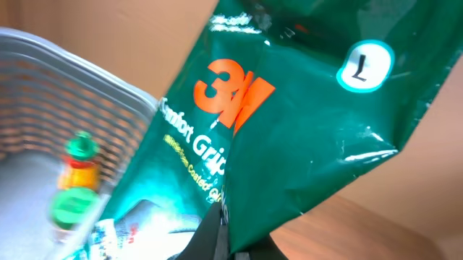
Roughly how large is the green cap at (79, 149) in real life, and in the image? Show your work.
True span ≈ 4.0 cm
Endpoints: (72, 157), (91, 138)
Span in pixels = √((91 − 72)² + (157 − 138)²) = 27 px
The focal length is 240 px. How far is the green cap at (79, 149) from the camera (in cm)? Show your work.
Distance = focal length × true span ÷ span in pixels = 240 × 4.0 ÷ 27 = 35.6 cm
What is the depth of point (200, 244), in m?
0.06
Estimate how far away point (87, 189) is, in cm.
40.4
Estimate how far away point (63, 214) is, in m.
0.36
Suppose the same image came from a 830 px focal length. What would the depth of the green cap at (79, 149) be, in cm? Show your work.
Distance = focal length × true span ÷ span in pixels = 830 × 4.0 ÷ 27 = 123.0 cm
